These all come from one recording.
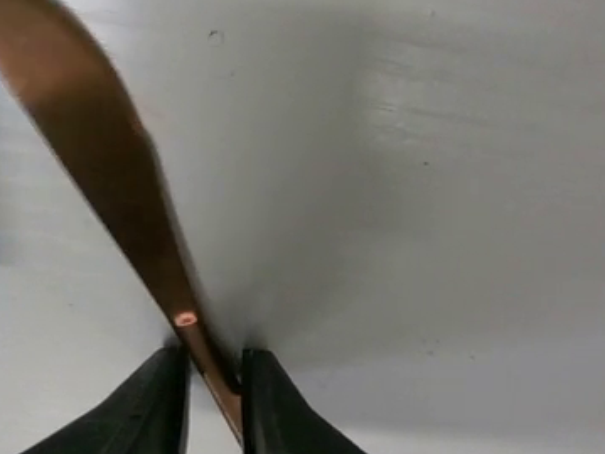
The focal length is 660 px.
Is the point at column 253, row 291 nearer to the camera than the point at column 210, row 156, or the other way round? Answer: point at column 210, row 156
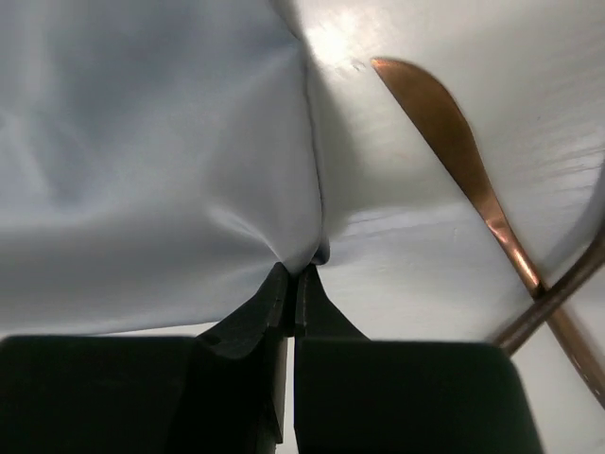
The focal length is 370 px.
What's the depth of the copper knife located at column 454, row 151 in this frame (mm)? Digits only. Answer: 126
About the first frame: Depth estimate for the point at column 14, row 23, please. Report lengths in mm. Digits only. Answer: 91
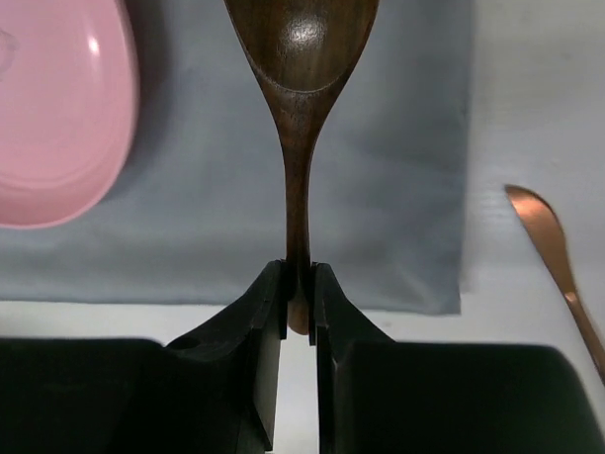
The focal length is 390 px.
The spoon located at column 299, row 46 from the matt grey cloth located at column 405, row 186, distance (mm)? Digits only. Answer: 107
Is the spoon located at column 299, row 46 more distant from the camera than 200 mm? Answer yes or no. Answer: no
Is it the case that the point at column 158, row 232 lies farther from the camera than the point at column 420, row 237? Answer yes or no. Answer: yes
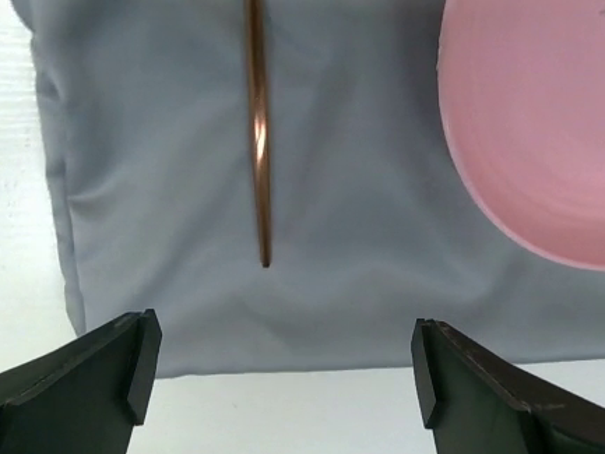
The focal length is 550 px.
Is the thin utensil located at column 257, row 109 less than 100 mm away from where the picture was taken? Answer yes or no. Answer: no
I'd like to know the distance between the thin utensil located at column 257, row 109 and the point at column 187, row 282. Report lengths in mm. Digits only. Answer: 88
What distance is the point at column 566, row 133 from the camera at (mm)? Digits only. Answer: 235
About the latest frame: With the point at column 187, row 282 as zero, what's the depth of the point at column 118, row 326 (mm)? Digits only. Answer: -125
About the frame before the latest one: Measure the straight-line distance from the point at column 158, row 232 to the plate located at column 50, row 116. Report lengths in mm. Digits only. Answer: 83
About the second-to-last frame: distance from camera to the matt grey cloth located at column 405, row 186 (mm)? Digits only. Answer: 188
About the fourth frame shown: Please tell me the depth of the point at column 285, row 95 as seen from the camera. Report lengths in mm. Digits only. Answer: 222
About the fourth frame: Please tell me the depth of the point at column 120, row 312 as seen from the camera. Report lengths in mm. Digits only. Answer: 259
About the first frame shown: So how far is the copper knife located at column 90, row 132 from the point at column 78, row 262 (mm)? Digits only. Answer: 31
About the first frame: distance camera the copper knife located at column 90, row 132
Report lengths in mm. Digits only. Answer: 104
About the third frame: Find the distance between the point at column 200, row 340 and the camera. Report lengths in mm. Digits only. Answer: 78
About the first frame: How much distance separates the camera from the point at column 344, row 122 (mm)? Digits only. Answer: 106
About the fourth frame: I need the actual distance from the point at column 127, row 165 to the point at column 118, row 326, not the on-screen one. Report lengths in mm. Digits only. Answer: 117
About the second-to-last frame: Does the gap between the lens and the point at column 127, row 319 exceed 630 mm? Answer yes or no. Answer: no
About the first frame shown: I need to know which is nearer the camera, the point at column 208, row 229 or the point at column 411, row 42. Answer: point at column 411, row 42
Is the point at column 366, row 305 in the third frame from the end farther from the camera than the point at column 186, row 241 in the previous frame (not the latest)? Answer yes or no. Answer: no
